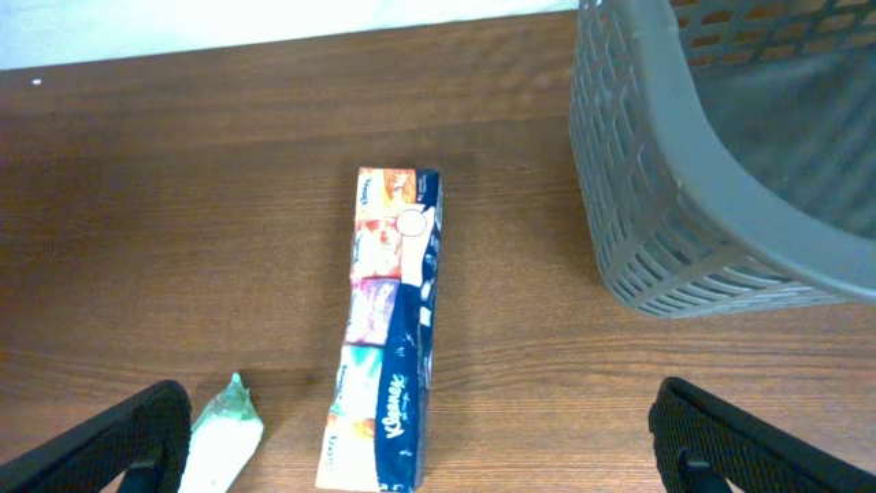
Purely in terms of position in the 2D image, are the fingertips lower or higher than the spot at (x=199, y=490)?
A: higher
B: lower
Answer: A: higher
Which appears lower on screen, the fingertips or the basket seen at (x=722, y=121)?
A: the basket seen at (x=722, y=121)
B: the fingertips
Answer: B: the fingertips
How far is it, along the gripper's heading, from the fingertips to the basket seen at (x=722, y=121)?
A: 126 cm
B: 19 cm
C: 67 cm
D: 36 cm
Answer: D: 36 cm
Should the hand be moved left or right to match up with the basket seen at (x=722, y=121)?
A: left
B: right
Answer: B: right
